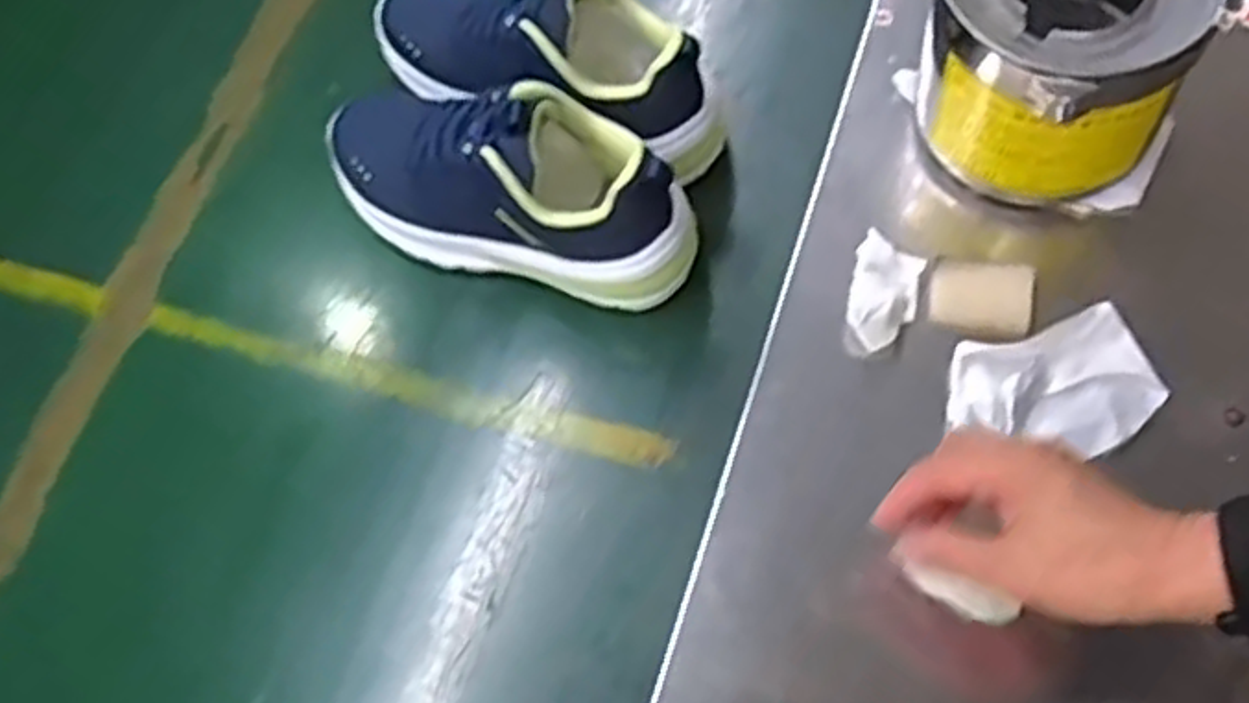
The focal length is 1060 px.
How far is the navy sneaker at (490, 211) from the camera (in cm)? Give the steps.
Edges: (326, 138), (697, 226)
True span across the line of sight ≈ 21.0 cm
Span in the image = sqrt((697 - 326)^2 + (226 - 138)^2) = 381 px
Distance from the camera = focal length * true span / span in the image = 1060 * 21.0 / 381 = 58.4 cm
